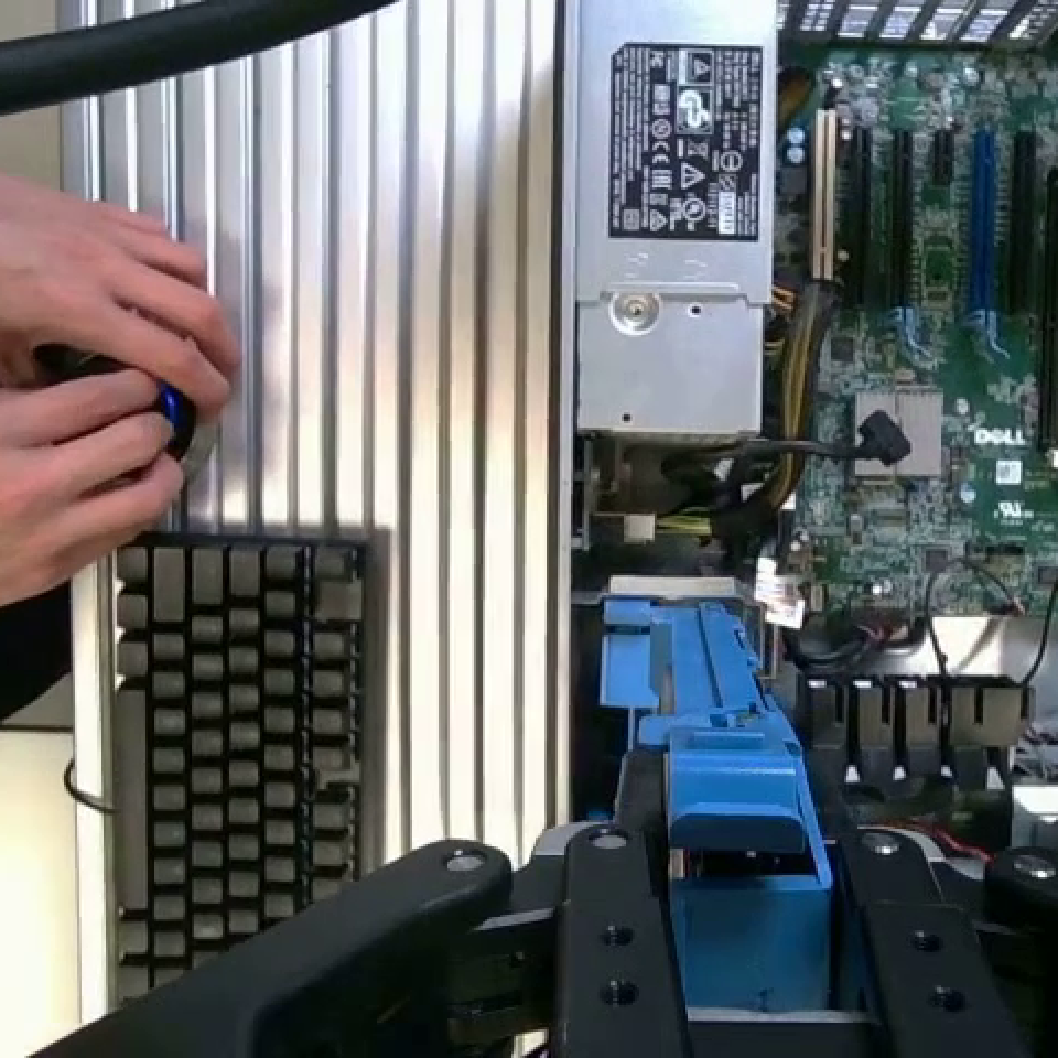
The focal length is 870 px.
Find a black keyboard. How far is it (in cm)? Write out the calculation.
Location: (234, 726)
Endpoints: (114, 767), (361, 773)
Size in pixels = sqrt((361 - 114)^2 + (773 - 767)^2) = 247 px
Real size ≈ 12.4 cm
Distance = focal length * real size / size in pixels = 870 * 12.4 / 247 = 43.7 cm
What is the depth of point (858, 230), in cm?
43.3
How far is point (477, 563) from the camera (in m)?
0.469
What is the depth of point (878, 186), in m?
0.437
